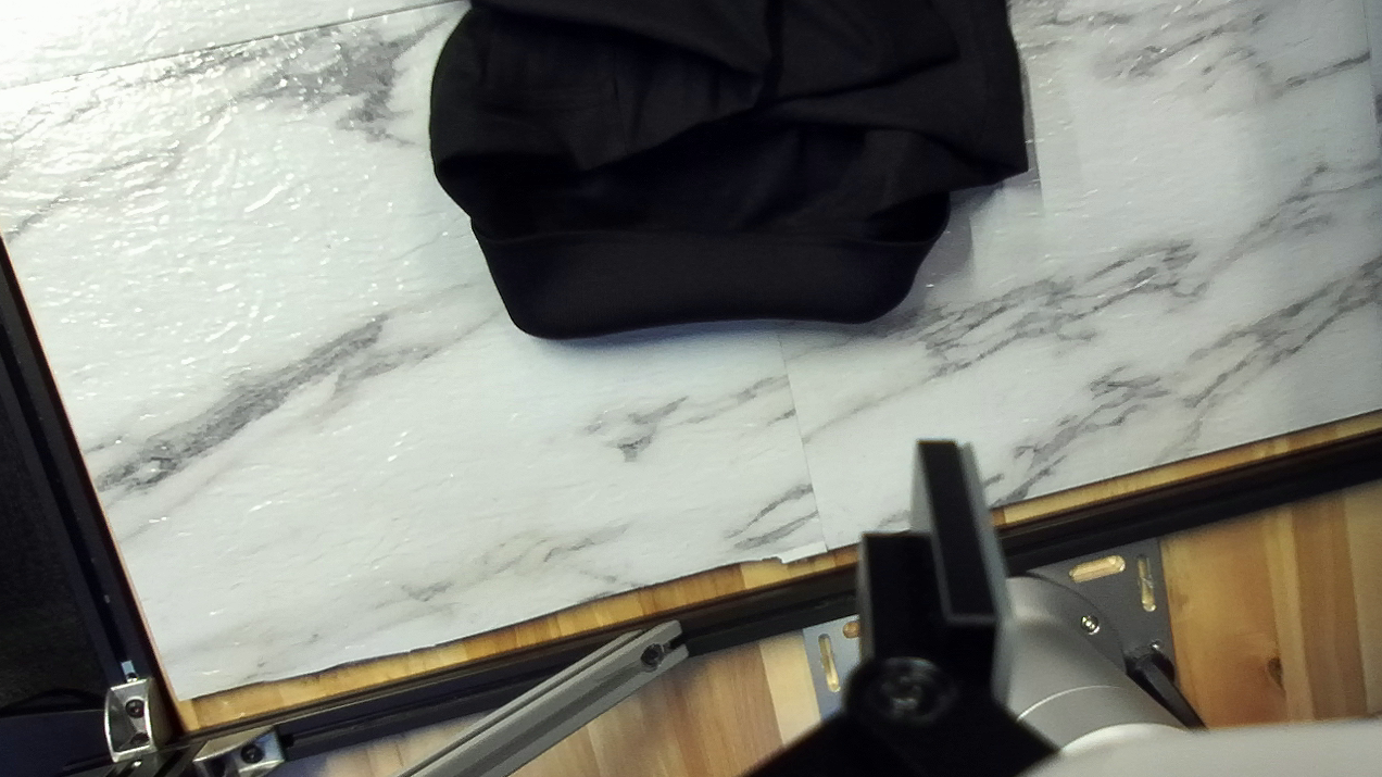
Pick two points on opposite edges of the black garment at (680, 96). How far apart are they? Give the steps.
Actual span ≈ 25.1 cm
Edge pixels: (432, 110), (1018, 78)
Span in pixels = √((1018 - 432)² + (110 - 78)²) = 587 px
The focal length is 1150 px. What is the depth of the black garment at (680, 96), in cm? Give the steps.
Distance = focal length · actual span / span in pixels = 1150 · 25.1 / 587 = 49.2 cm
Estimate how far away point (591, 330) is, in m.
0.494
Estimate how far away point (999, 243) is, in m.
0.539
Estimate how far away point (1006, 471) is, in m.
0.561
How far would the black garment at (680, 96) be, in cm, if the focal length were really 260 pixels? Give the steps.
Distance = focal length · actual span / span in pixels = 260 · 25.1 / 587 = 11.1 cm
